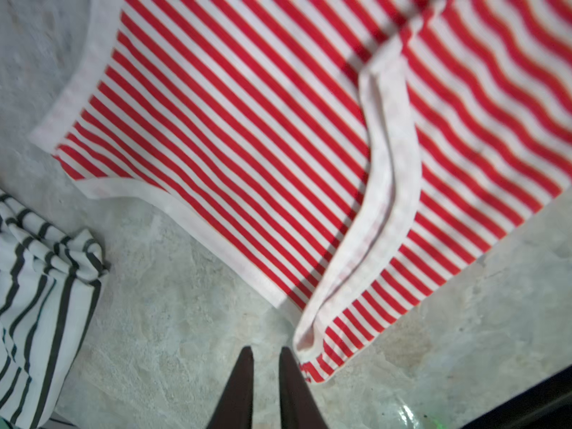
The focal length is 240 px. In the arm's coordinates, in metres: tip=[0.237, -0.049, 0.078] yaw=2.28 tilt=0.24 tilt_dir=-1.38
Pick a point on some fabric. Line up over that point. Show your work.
Fabric: pixel (16, 279)
Where the gripper would land: (288, 260)
Offset right in the image ≈ -0.200 m
Offset up in the image ≈ -0.023 m
Image right, in the arm's axes = (cos(yaw), sin(yaw)) = (cos(2.28), sin(2.28)) = (-0.651, 0.759)
Image up, in the arm's axes = (-sin(yaw), cos(yaw)) = (-0.759, -0.651)
Move = offset right × image right + offset up × image up = -0.200 × (-0.651, 0.759) + (-0.023) × (-0.759, -0.651) = (0.148, -0.137) m
Goal = tip + move = (0.237, -0.049) + (0.148, -0.137) = (0.385, -0.186) m
Length of the move = √(0.148² + (-0.137)²) = 0.202 m
Lined up before moving (within 0.02 m)? 0.202 ≥ 0.02, so no
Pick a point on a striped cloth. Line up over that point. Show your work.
Striped cloth: pixel (347, 139)
Where the gripper would land: (288, 260)
Offset right in the image ≈ 0.030 m
Offset up in the image ≈ 0.072 m
Image right, in the arm's axes = (cos(yaw), sin(yaw)) = (cos(2.28), sin(2.28)) = (-0.651, 0.759)
Image up, in the arm's axes = (-sin(yaw), cos(yaw)) = (-0.759, -0.651)
Move = offset right × image right + offset up × image up = 0.030 × (-0.651, 0.759) + 0.072 × (-0.759, -0.651) = (-0.074, -0.024) m
Goal = tip + move = (0.237, -0.049) + (-0.074, -0.024) = (0.163, -0.073) m
Length of the move = √((-0.074)² + (-0.024)²) = 0.078 m
Lined up before moving (within 0.02 m)? 0.078 ≥ 0.02, so no
